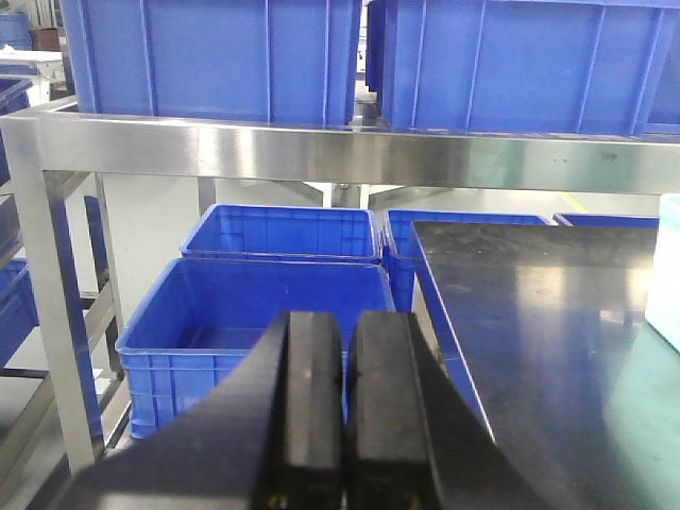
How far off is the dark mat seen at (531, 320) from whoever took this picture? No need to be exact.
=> The dark mat seen at (531, 320) appears at a camera distance of 44 cm.
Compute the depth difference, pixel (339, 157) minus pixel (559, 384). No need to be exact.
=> With pixel (559, 384) set to zero depth, pixel (339, 157) sits at 22 cm.
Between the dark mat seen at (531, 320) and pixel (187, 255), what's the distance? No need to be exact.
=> In the real scene, the dark mat seen at (531, 320) and pixel (187, 255) are separated by 76 cm, point to point.
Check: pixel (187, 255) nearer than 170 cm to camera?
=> yes
